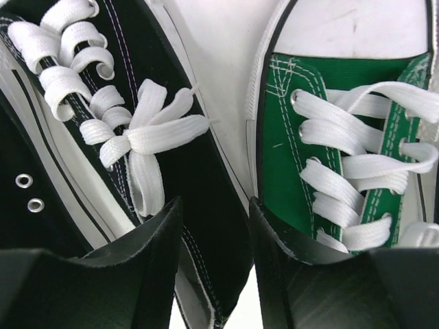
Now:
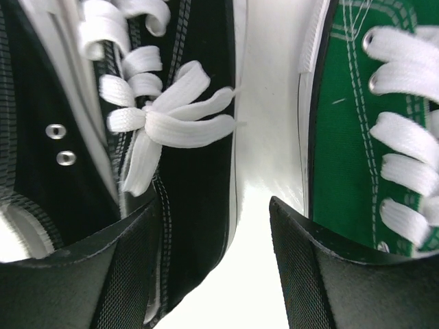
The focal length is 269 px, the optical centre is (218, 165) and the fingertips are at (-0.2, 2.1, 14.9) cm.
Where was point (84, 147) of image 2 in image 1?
[51, 193]
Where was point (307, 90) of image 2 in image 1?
[252, 135]
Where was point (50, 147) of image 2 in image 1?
[21, 195]
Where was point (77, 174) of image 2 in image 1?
[48, 220]
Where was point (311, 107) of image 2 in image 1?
[256, 150]
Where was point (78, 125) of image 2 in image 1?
[43, 172]
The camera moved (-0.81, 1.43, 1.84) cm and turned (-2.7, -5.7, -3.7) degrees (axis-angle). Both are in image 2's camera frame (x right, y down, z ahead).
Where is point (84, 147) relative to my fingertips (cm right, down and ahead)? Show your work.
Same point in image 1: (51, 193)
Lens distortion: small
With the camera's turn undone = (51, 193) rotated by (2.7, 5.7, 3.7) degrees = (85, 170)
Shift in y = 170 − 147 = 23 px
Pixels from centre = 170 − 165 = 5 px
Depth = (focal length × move down − pixels from centre × move ahead) ÷ shift = (269 × 1.43 − 5 × 1.84) ÷ 23 = (384.67 − 9.2) ÷ 23 = 375.47 ÷ 23 = 16.3 cm
Right of the camera = (x − centre x) × depth ÷ focal length = (84 − 218) × 16.3 ÷ 269 = -8.1 cm
Down from the camera = (y − centre y) × depth ÷ focal length = (147 − 165) × 16.3 ÷ 269 = -1.1 cm
Offset = (right, down, depth) − fingertips = (-8.1, -1.1, 16.3) − (-0.2, 2.1, 14.9) = (-7.9, -3.2, 1.4) cm
Between the fingers? no
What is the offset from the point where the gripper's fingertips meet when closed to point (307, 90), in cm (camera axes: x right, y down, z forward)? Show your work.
Same point in image 1: (252, 135)
Lens distortion: small
With the camera's turn undone = (252, 135) rotated by (2.7, 5.7, 3.7) degrees = (282, 125)
Shift in y = 125 − 90 = 35 px
Pixels from centre = 125 − 165 = -40 px
Depth = (focal length × move down − pixels from centre × move ahead) ÷ shift = (269 × 1.43 − (-40) × 1.84) ÷ 35 = (384.67 − (-73.6)) ÷ 35 = 458.27 ÷ 35 = 13.1 cm
Right of the camera = (x − centre x) × depth ÷ focal length = (307 − 218) × 13.1 ÷ 269 = 4.3 cm
Down from the camera = (y − centre y) × depth ÷ focal length = (90 − 165) × 13.1 ÷ 269 = -3.7 cm
Offset = (right, down, depth) − fingertips = (4.3, -3.7, 13.1) − (-0.2, 2.1, 14.9) = (4.5, -5.8, -1.8) cm
Between the fingers? no
